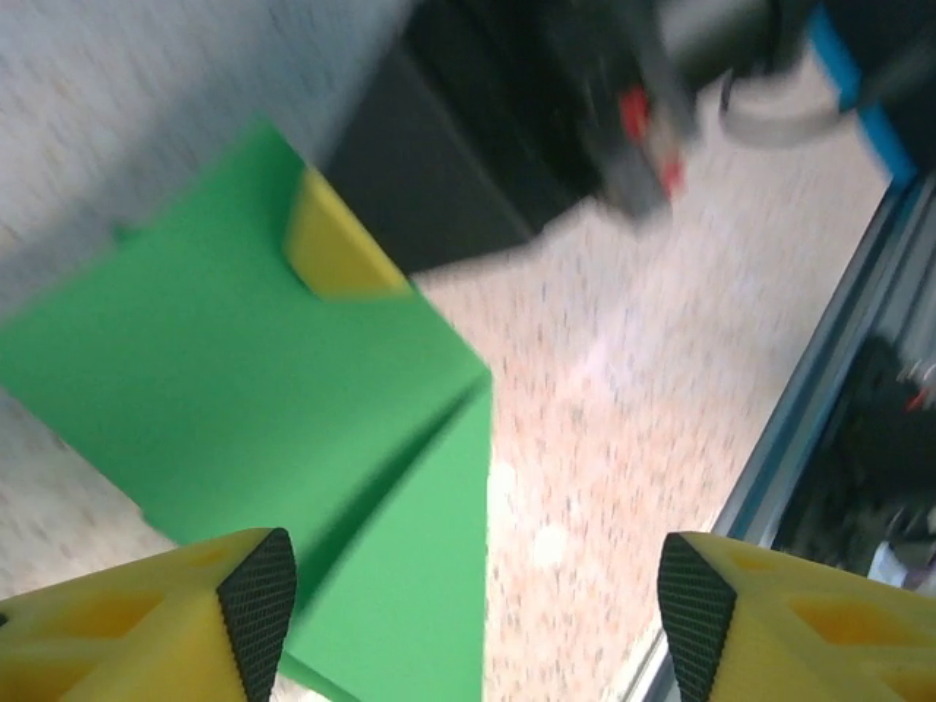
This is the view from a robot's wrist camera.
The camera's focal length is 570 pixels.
Measured at the fingertips, my distance to the green paper located at [239, 401] is 96 millimetres.
